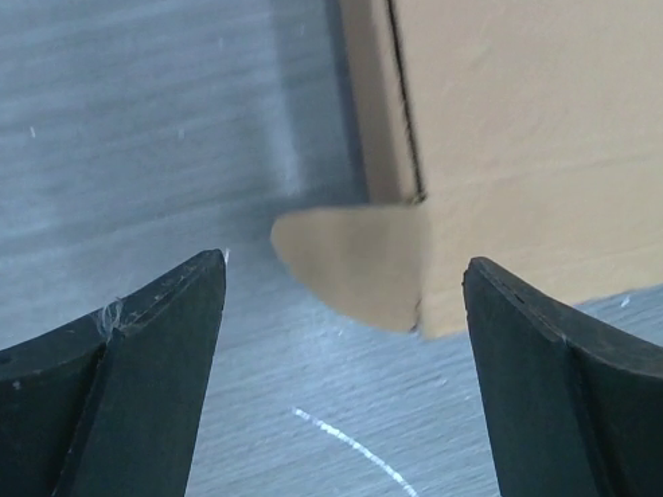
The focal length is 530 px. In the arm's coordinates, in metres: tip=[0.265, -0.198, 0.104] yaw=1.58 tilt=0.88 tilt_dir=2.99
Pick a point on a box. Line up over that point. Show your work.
Box: pixel (564, 36)
Going straight down, the gripper lands at: (305, 237)
Gap right in the picture ≈ 0.085 m
Gap up in the picture ≈ 0.075 m
Picture right, in the arm's axes = (cos(yaw), sin(yaw)) = (cos(1.58), sin(1.58)) = (-0.009, 1.000)
Picture up, in the arm's axes = (-sin(yaw), cos(yaw)) = (-1.000, -0.009)
Move = gap right × picture right + gap up × picture up = 0.085 × (-0.009, 1.000) + 0.075 × (-1.000, -0.009) = (-0.076, 0.084) m
Goal = tip + move = (0.265, -0.198) + (-0.076, 0.084) = (0.189, -0.114) m
Distance to move = √((-0.076)² + 0.084²) = 0.113 m
Lined up already (within 0.02 m)? 0.113 ≥ 0.02, so no
